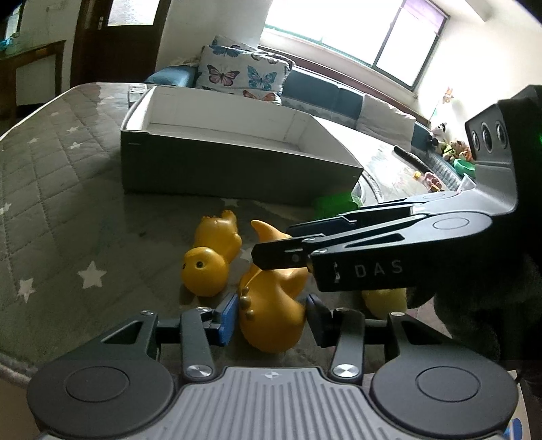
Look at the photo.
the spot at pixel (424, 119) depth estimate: 2.33 metres
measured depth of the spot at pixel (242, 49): 1.43 metres
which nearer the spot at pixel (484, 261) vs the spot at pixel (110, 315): The spot at pixel (484, 261)
